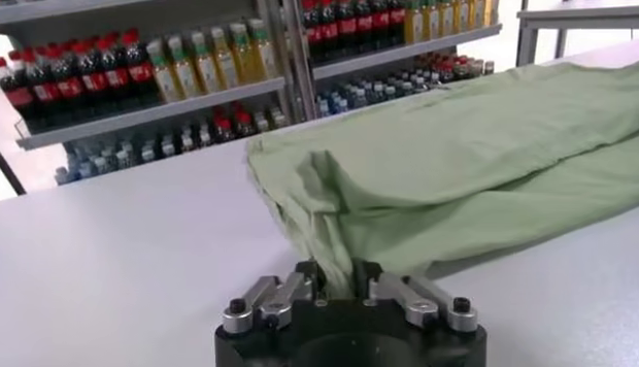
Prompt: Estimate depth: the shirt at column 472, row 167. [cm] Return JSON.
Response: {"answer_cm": 33.3}

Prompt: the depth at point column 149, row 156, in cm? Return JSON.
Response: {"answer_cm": 122.4}

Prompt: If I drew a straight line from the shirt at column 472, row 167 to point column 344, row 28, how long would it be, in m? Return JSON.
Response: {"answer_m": 1.104}

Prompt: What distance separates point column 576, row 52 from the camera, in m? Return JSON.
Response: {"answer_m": 2.384}

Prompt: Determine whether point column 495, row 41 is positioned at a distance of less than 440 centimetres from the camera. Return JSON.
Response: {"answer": true}

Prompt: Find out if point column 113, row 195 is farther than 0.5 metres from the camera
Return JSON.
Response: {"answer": false}

